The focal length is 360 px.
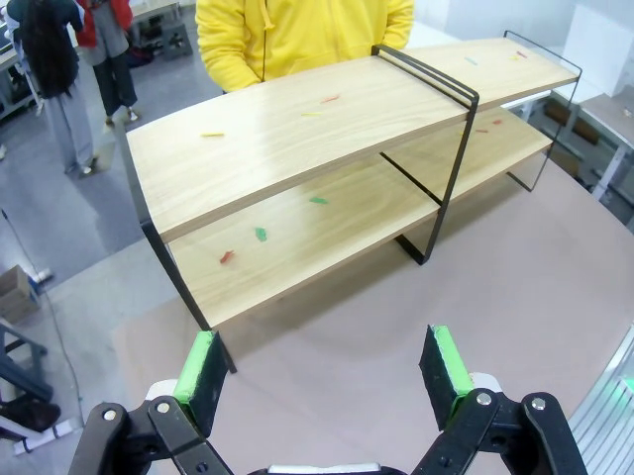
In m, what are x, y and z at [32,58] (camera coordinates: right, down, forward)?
(-1.700, -1.100, 1.440)

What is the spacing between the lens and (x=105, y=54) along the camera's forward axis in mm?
2103

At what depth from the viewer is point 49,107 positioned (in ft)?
5.879

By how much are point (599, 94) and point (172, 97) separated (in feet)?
10.600

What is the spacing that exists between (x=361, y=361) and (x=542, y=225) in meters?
0.548

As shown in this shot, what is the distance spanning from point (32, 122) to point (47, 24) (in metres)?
2.243

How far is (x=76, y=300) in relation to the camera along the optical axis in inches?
62.69

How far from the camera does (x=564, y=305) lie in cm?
60.6

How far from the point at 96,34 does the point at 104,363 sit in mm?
2202

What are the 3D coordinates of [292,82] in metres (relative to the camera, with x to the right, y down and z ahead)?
(-0.033, -0.217, 0.453)

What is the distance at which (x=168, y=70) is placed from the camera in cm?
325.8

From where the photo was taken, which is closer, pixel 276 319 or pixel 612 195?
pixel 276 319

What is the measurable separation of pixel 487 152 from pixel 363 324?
16.30 inches

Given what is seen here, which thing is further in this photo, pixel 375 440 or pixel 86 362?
pixel 86 362

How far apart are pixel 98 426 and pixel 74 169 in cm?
289.7

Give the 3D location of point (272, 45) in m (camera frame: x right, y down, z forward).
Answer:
(-0.088, -0.396, 0.641)

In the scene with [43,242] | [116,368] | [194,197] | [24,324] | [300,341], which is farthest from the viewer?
[43,242]

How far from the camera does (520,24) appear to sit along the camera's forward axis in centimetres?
180.9

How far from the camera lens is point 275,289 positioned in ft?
1.542

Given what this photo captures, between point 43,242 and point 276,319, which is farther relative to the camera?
point 43,242

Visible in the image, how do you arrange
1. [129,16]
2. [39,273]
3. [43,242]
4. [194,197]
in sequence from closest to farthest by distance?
[194,197], [39,273], [43,242], [129,16]

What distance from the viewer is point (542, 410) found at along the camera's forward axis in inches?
3.30

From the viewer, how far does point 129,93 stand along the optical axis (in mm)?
2470
